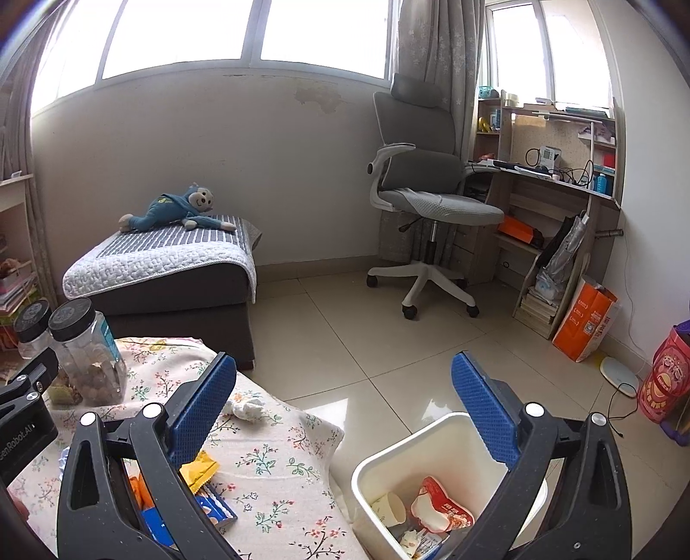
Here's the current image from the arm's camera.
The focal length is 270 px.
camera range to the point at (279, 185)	1155 mm.
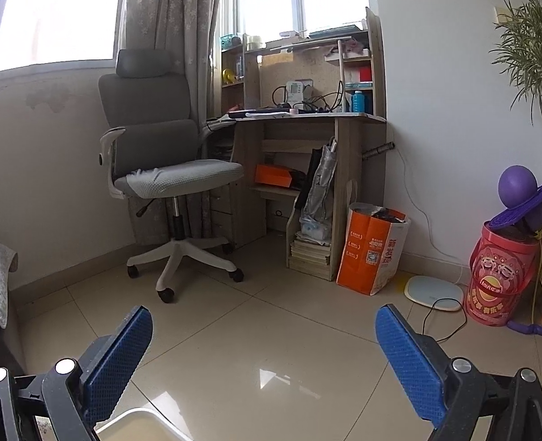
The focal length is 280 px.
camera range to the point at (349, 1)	1149 mm.
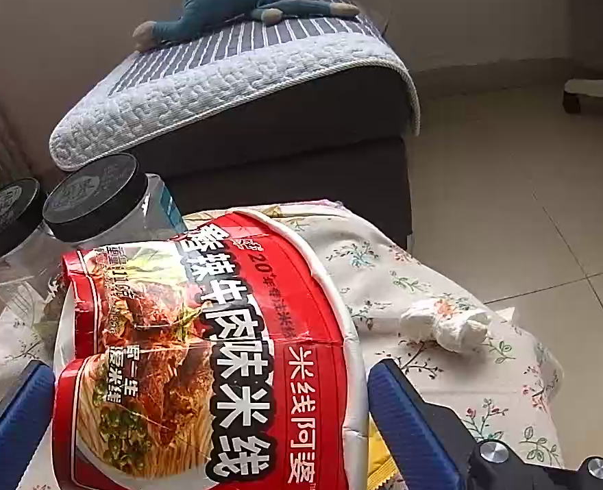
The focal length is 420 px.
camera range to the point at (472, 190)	857 mm.
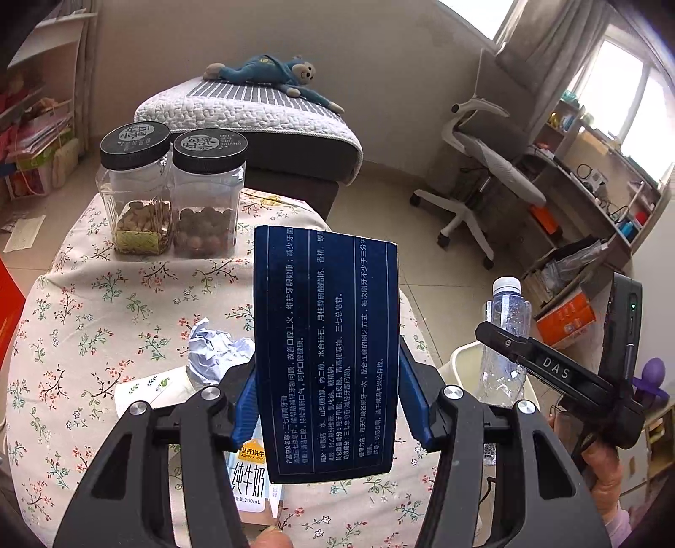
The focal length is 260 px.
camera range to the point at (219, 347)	216 mm.
